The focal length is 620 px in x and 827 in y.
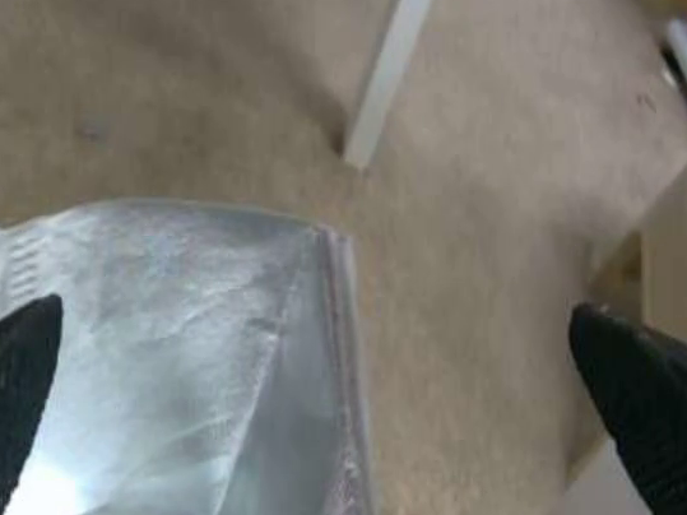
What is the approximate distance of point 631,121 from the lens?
1.09 metres

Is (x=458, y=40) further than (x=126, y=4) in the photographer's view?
Yes

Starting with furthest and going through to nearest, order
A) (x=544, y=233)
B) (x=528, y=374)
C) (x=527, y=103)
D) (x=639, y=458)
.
(x=527, y=103)
(x=544, y=233)
(x=528, y=374)
(x=639, y=458)

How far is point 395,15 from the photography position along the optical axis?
2.101 feet

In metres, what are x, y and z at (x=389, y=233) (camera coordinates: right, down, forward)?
(0.049, -0.018, 0.694)

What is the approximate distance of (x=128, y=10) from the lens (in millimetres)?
744

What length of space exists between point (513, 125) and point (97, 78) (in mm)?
579

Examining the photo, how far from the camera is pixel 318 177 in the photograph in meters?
0.71

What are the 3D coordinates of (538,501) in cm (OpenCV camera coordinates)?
(17.4, 16.6, 57.7)

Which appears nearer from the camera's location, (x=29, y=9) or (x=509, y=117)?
(x=29, y=9)

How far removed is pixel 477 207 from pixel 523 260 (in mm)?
74

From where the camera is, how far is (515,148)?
2.940ft

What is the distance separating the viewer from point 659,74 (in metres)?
1.24

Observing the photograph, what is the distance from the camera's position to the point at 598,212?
2.908 ft

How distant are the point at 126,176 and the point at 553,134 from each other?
642mm

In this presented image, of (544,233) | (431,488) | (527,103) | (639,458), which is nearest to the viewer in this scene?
(639,458)

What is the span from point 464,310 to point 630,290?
8.55 inches

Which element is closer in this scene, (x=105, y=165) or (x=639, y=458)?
(x=639, y=458)

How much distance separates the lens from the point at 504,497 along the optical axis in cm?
56.2

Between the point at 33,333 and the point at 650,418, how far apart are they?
0.10 meters

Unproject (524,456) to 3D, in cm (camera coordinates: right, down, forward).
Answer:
(16.6, 14.0, 59.5)

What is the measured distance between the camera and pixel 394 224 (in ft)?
2.32

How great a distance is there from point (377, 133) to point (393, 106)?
132 millimetres
